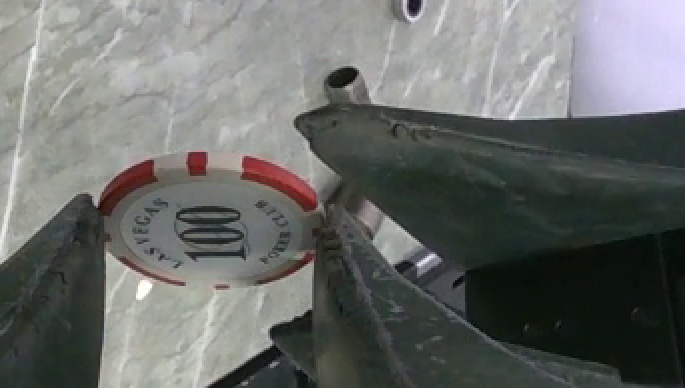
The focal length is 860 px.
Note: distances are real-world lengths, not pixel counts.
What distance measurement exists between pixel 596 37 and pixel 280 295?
39.7 centimetres

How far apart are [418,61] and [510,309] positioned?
32.1cm

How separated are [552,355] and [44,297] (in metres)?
0.140

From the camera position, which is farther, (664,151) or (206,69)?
(206,69)

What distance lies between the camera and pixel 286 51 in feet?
1.405

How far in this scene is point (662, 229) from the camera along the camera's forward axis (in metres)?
0.199

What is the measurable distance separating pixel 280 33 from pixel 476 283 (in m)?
0.228

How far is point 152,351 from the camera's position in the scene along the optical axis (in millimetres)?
409

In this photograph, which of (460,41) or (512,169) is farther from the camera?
(460,41)

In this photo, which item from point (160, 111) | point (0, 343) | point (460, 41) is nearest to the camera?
point (0, 343)

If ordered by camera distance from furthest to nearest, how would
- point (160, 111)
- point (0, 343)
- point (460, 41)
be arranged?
point (460, 41)
point (160, 111)
point (0, 343)

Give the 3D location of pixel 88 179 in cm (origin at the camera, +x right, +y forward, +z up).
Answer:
(-10.7, 35.4, 0.6)

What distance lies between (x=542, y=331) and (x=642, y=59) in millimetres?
552

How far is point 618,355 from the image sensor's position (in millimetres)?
203

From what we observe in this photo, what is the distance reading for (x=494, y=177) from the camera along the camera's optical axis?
0.611 feet

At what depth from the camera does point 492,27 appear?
58.0cm

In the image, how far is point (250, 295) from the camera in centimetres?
45.5

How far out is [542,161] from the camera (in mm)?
183

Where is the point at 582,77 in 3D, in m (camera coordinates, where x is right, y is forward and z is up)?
(0.201, 0.748, 0.100)

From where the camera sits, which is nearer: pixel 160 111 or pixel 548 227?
pixel 548 227

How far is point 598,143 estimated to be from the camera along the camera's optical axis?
7.39 inches

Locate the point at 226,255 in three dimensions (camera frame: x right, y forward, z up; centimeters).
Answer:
(-2.1, 15.4, -1.1)

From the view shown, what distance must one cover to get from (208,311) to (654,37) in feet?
1.469
